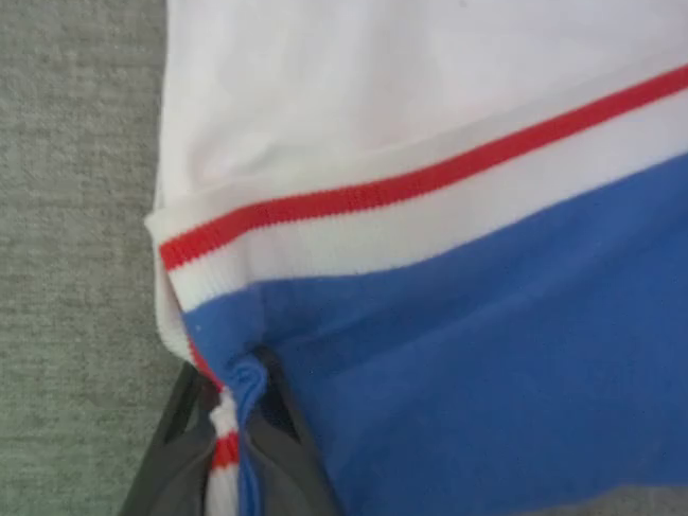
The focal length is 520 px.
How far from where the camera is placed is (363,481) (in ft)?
0.320

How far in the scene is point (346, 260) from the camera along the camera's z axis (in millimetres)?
100

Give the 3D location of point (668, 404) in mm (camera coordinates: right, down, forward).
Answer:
(67, 31, 120)

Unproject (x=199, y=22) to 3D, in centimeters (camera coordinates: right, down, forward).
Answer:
(-2.7, -4.5, 9.8)

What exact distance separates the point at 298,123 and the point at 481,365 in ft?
0.191

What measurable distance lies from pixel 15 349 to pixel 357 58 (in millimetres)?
85

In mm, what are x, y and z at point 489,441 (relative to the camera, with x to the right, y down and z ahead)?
(28, 36, 107)

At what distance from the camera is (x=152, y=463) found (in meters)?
0.068

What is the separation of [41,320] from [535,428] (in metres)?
0.097

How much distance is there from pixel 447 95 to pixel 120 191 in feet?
0.222

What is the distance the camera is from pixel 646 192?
12.1 centimetres

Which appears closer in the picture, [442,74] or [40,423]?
[40,423]

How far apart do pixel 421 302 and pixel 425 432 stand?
0.081 ft

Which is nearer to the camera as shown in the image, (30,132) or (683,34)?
(30,132)

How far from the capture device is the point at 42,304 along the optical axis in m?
0.087

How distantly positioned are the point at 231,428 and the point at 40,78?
75 millimetres

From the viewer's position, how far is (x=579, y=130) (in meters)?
0.119

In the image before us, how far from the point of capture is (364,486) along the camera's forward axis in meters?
0.098

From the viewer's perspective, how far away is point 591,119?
0.395 ft

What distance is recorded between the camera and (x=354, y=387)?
0.319ft
